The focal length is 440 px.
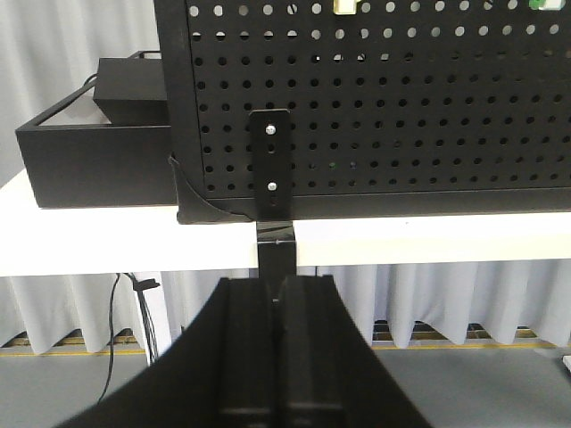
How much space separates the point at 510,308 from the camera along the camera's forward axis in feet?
4.252

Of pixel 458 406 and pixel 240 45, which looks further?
pixel 458 406

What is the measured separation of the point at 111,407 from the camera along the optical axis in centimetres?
6.2

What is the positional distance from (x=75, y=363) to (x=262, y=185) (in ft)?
4.118

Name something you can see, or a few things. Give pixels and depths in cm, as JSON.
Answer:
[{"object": "black box", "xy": [88, 152], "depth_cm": 36.6}]

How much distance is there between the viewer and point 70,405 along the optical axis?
1197mm

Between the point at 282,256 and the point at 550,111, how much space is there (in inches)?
8.87

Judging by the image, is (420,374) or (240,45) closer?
(240,45)

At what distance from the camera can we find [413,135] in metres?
0.331

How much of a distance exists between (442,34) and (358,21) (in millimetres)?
58

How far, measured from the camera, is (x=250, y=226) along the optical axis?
0.360 meters

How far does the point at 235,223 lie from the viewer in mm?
363

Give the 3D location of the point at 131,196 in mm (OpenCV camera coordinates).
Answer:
(-125, 1, 386)

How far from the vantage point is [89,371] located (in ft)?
4.260

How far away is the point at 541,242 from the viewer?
0.351m

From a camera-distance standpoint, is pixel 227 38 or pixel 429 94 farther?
pixel 429 94

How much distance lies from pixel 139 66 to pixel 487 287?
126.5 centimetres

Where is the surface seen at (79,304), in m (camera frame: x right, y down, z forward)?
(-0.552, 0.310, 1.257)
